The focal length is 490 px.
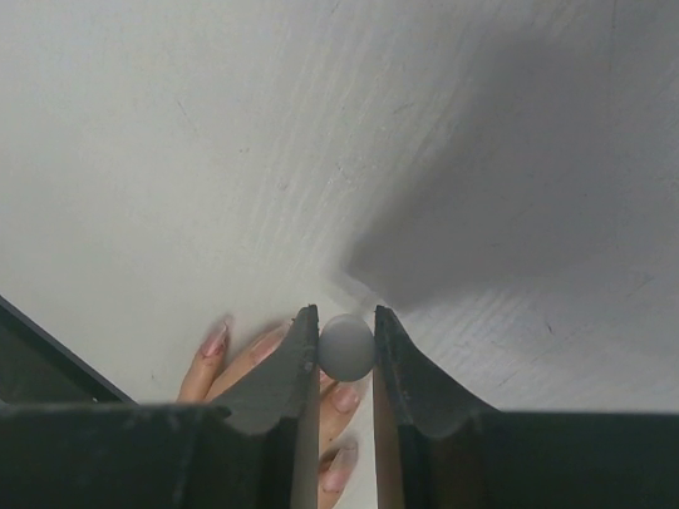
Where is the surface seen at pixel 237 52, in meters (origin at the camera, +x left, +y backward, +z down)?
(0.027, -0.131, -0.054)

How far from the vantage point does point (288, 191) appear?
14.8cm

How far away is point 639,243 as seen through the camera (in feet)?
0.350

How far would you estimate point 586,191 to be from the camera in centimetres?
10.6

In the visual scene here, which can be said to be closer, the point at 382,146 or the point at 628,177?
the point at 628,177

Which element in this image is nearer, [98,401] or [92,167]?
[92,167]

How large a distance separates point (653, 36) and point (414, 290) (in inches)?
3.32

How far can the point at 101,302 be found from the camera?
0.247 m

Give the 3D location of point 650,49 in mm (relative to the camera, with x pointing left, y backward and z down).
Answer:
(-57, -87, -38)

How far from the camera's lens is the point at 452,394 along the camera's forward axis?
0.266 ft

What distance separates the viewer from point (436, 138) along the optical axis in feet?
0.383

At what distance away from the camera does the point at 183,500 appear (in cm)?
3.4

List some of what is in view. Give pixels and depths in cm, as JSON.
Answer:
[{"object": "nails", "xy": [345, 396], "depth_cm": 17.9}, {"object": "white table", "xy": [138, 141], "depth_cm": 16.8}]

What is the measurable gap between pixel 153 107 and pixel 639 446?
6.26 inches

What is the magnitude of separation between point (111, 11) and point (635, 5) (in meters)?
0.136

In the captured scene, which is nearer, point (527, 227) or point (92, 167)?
point (527, 227)

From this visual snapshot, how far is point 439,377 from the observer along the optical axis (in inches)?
3.56

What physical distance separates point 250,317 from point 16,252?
0.156m
